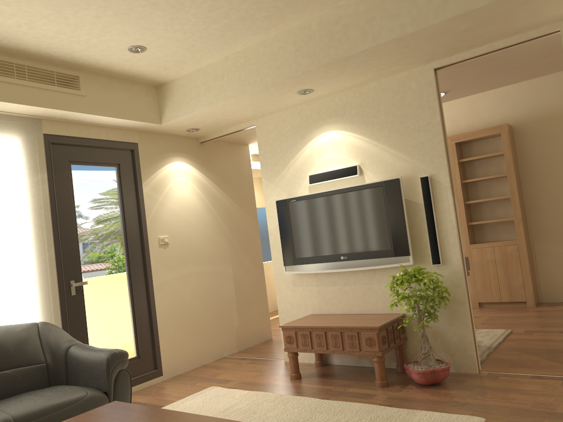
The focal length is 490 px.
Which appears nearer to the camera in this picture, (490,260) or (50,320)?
(50,320)

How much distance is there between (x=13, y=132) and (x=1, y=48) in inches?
27.1

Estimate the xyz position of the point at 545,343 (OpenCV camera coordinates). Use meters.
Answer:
(2.49, 1.25, 4.61)

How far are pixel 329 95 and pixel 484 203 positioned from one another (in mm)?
3479

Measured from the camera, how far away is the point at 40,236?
13.6 feet

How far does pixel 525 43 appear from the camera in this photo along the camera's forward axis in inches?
149

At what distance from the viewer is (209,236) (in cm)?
577

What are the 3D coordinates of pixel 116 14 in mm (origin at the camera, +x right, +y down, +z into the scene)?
(-1165, -1391, 3450)

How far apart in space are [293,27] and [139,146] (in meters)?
2.12

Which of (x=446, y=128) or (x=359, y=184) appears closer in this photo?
(x=359, y=184)

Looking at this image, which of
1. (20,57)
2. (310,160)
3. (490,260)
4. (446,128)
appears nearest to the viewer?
(20,57)

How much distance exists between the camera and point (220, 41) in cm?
412

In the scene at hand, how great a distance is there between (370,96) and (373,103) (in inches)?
2.6

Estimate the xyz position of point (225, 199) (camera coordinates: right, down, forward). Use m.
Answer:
(-0.69, -0.15, 6.07)

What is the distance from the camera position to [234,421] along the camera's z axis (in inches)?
87.5

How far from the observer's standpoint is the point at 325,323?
14.2ft

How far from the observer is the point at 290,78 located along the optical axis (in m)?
4.06

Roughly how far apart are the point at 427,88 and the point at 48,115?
10.7ft

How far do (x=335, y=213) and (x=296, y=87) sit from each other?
1.21m

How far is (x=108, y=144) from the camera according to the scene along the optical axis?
15.8 feet

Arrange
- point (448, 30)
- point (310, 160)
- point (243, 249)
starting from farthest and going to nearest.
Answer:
point (243, 249) > point (310, 160) > point (448, 30)

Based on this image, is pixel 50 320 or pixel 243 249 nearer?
pixel 50 320

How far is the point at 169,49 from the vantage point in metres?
4.15
